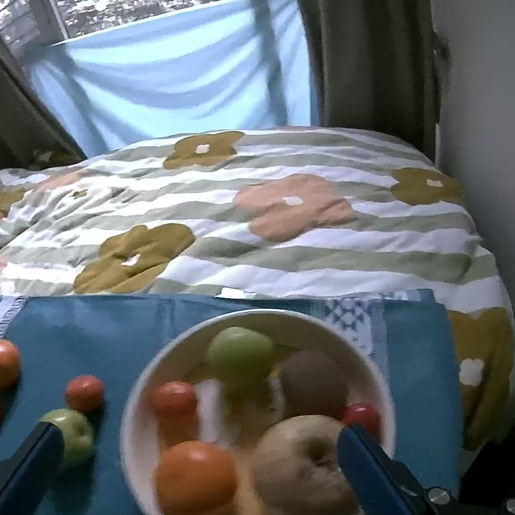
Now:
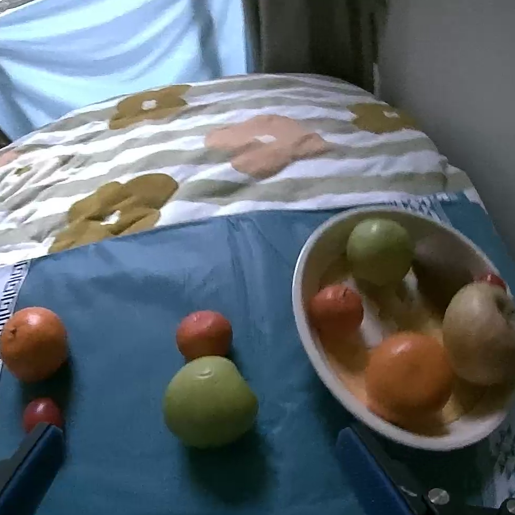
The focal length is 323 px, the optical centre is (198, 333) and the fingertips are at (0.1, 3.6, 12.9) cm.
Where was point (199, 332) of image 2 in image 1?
[74, 390]
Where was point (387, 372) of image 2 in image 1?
[164, 469]
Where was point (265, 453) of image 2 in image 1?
[90, 489]
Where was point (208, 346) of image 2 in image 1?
[75, 401]
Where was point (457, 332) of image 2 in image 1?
[254, 461]
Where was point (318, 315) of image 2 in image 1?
[153, 404]
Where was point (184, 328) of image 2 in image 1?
[68, 384]
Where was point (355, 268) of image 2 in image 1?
[213, 370]
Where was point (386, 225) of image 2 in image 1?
[247, 336]
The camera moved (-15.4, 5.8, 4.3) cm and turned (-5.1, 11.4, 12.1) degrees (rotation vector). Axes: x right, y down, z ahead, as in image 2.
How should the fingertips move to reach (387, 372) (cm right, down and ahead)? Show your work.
Match in image 1: (164, 469)
Lens distortion: too large to triangulate
Estimated depth ≈ 16.0 cm
Right of the camera ≈ 10.7 cm
Down from the camera ≈ 2.2 cm
From the fingertips = (right, down, depth) - fingertips = (10.7, 2.2, 16.0) - (0.1, 3.6, 12.9) = (10.6, -1.4, 3.1) cm
Between the fingers? no
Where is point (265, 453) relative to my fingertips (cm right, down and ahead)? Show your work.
Match in image 1: (90, 489)
Lens distortion: too large to triangulate
Estimated depth ≈ 19.2 cm
Right of the camera ≈ 4.2 cm
Down from the camera ≈ 7.6 cm
From the fingertips = (right, down, depth) - fingertips = (4.2, 7.6, 19.2) - (0.1, 3.6, 12.9) = (4.1, 4.0, 6.3) cm
Between the fingers? no
